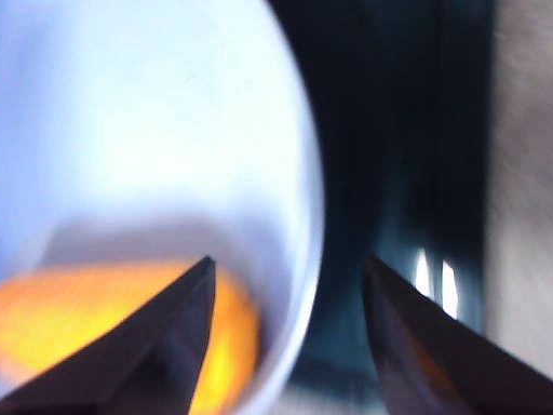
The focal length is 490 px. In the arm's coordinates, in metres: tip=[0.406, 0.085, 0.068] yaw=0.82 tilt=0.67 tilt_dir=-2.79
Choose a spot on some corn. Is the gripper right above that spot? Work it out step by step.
Corn: at (94, 317)
Where the gripper would land: (353, 242)
Offset right in the picture ≈ -0.062 m
Offset up in the picture ≈ -0.023 m
Picture right, in the arm's axes = (cos(yaw), sin(yaw)) = (cos(0.82), sin(0.82)) = (0.682, 0.731)
Picture up, in the arm's axes = (-sin(yaw), cos(yaw)) = (-0.731, 0.682)
Move = offset right * picture right + offset up * picture up = -0.062 * (0.682, 0.731) + (-0.023) * (-0.731, 0.682) = (-0.025, -0.061) m
Target = tip + move = (0.406, 0.085) + (-0.025, -0.061) = (0.381, 0.024) m
Distance to move = sqrt((-0.025)^2 + (-0.061)^2) = 0.066 m
Lined up (within 0.02 m)? 0.066 >= 0.02, so no
